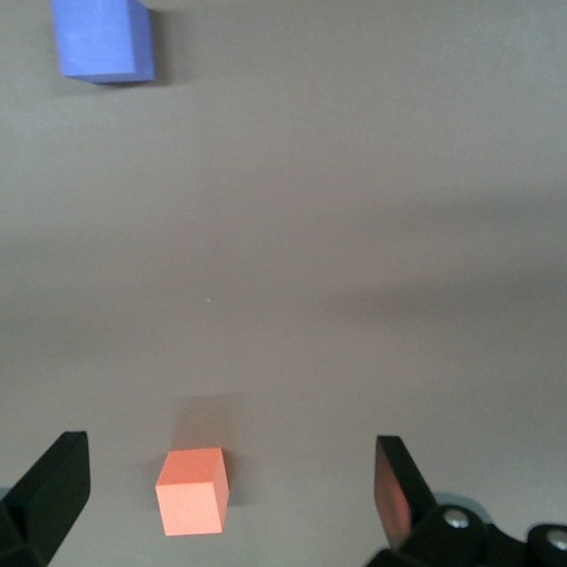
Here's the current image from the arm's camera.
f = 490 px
> What planar move lines the claw up with the purple block at (103, 35), no forward motion? No need to be exact.
12 cm to the left / 21 cm up
> What planar move lines the claw up with the orange block at (194, 492), no forward motion? No need to be exact.
6 cm to the left / 21 cm down
> Depth estimate for the orange block at (194, 492), please. No need to be exact.
49 cm
> distance from camera to the purple block at (103, 35)? No need to be exact.
38 cm
